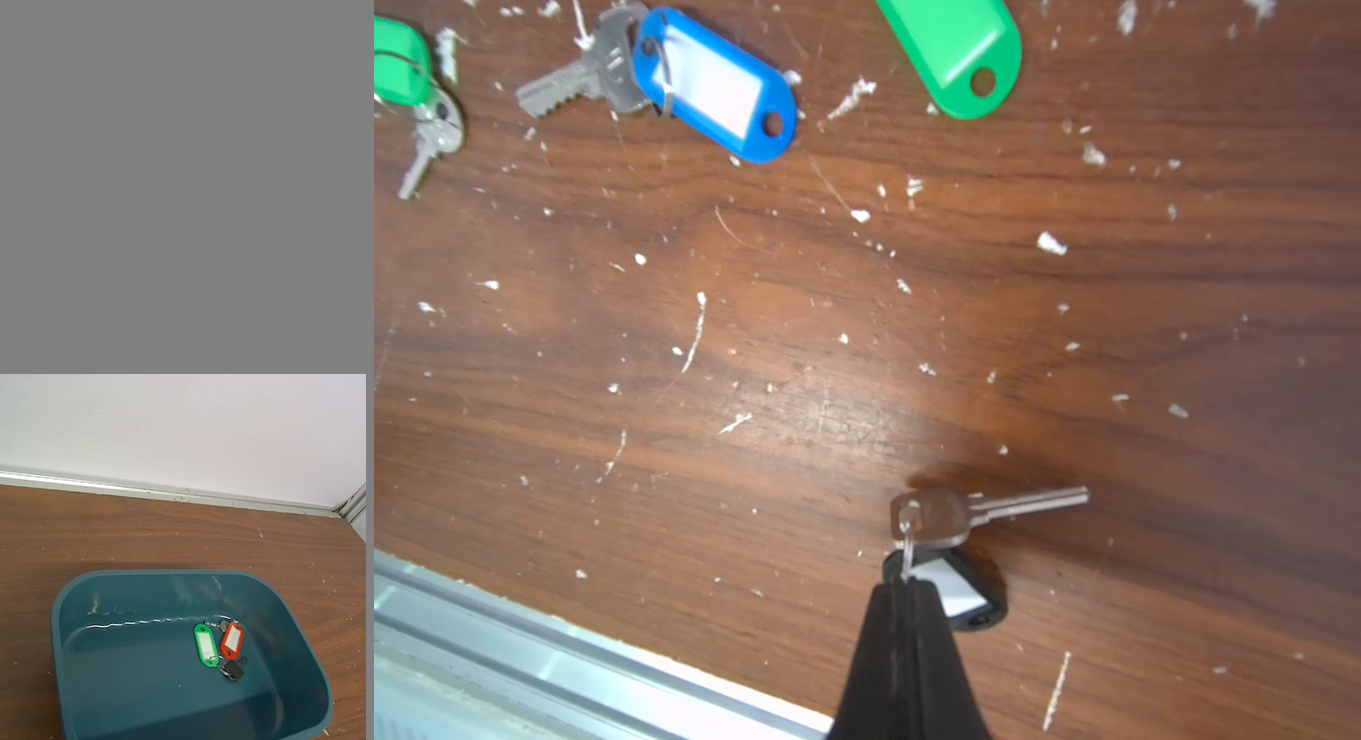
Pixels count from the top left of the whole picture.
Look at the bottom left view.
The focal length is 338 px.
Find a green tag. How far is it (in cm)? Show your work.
Pixel: (205, 645)
Opposite edges: (199, 624), (212, 667)
Apparent span = √((212 - 199)² + (667 - 624)²) = 45 px
Physical span ≈ 4.8 cm
Depth = focal length · physical span / apparent span = 338 · 4.8 / 45 = 36.1 cm
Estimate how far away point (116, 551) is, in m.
0.42
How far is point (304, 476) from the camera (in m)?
0.66
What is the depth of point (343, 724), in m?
0.39
